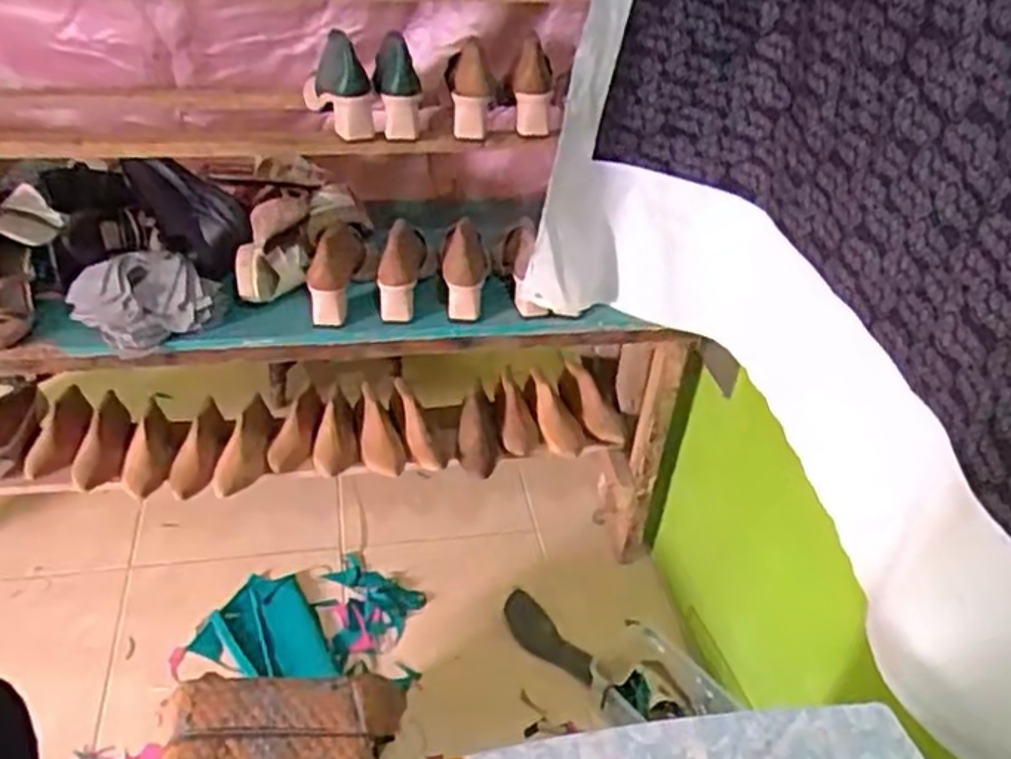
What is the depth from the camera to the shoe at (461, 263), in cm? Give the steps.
Opposite edges: (464, 217), (464, 322)
Actual size across the view ≈ 16.0 cm
Size in the image = 322 − 217 = 105 px
Focal length ≈ 870 px
Distance from the camera = focal length × actual size / size in the image = 870 × 16.0 / 105 = 132.6 cm
